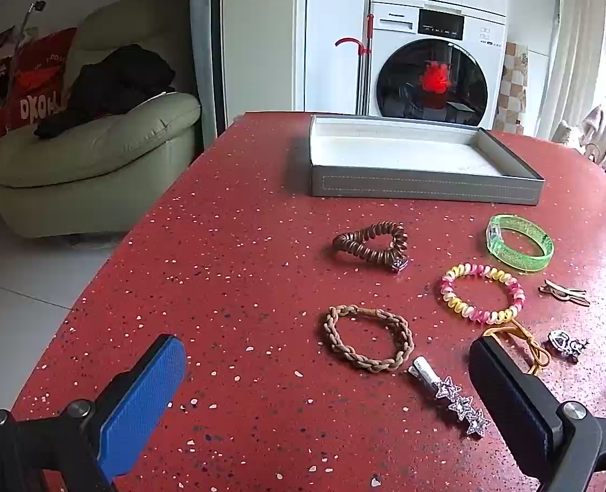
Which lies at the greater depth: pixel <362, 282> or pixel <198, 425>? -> Pixel <362, 282>
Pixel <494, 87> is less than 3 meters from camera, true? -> Yes
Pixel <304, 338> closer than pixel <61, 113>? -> Yes
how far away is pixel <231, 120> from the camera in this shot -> 1.186 meters
